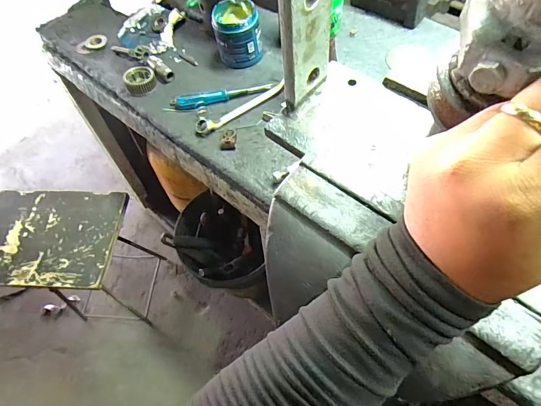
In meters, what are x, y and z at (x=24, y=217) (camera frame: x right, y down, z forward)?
(-0.663, 0.040, 0.976)

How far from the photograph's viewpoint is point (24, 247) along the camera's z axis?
3.072ft

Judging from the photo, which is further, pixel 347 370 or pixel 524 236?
pixel 347 370

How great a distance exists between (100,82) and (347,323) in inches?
31.67

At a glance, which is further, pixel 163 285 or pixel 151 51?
pixel 163 285

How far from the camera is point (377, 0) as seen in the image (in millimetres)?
777

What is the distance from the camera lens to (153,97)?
0.74 meters

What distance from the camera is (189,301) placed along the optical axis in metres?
1.36

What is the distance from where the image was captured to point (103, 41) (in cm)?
86.0

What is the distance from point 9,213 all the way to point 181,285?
0.62 m

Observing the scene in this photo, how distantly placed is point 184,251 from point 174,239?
45 millimetres

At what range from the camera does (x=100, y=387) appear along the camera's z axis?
1252 millimetres

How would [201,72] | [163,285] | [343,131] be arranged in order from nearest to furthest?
[343,131] → [201,72] → [163,285]

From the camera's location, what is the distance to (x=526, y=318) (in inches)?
8.39

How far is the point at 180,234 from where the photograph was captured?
3.397 ft

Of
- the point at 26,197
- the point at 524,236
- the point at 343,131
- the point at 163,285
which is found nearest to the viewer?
the point at 524,236

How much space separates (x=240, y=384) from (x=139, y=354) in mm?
1252

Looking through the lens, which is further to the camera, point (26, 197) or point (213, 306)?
point (213, 306)

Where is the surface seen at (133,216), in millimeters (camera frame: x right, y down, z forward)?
(-565, 56, 1489)

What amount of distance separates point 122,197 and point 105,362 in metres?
0.66

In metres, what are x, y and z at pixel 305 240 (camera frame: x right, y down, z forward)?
(0.026, 0.028, 0.265)

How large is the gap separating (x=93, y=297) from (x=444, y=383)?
1390mm

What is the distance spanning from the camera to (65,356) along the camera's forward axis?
1.36 meters
